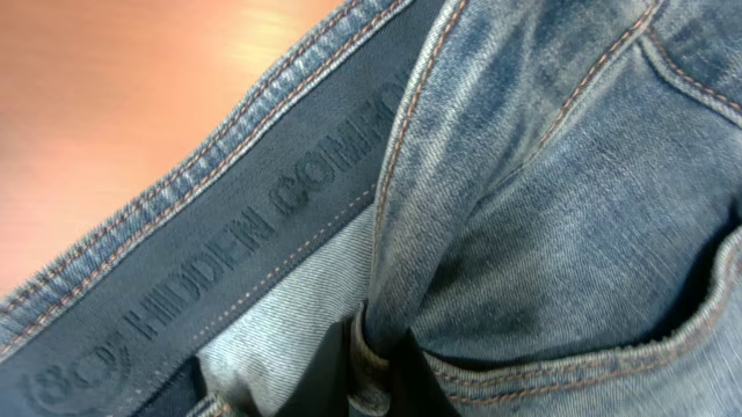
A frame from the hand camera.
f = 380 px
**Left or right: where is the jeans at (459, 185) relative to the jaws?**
Right, as far as I can tell.

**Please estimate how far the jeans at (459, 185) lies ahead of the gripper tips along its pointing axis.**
I'd say 12mm.

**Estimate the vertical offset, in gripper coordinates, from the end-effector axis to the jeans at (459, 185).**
Go 38mm up.

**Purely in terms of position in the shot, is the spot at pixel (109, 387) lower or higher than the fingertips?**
In the shot, the spot at pixel (109, 387) appears lower than the fingertips.

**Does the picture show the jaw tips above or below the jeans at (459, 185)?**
The jaw tips appear below the jeans at (459, 185) in the picture.

